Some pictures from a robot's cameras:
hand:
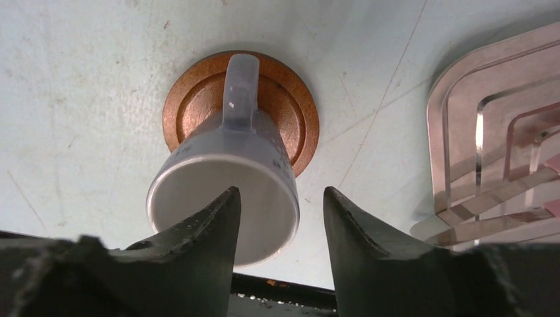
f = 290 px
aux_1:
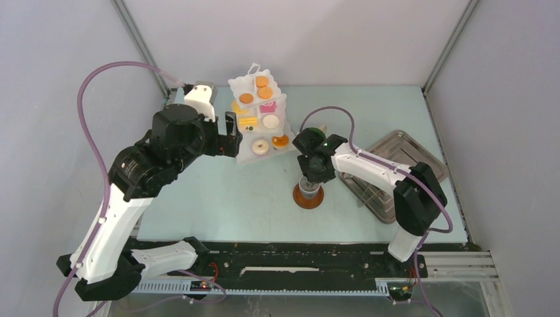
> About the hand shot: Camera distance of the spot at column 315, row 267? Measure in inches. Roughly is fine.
I'd estimate 12 inches.
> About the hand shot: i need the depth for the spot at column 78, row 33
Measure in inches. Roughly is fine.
I'd estimate 7 inches.
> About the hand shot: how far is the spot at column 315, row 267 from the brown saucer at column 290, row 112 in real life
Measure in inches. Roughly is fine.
Close to 7 inches.
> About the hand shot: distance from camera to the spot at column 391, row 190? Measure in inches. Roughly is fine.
Approximately 10 inches.
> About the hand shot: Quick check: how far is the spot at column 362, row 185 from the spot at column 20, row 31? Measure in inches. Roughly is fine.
Close to 10 inches.
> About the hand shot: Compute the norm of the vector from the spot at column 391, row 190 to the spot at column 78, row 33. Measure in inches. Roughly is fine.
About 10 inches, straight-line.
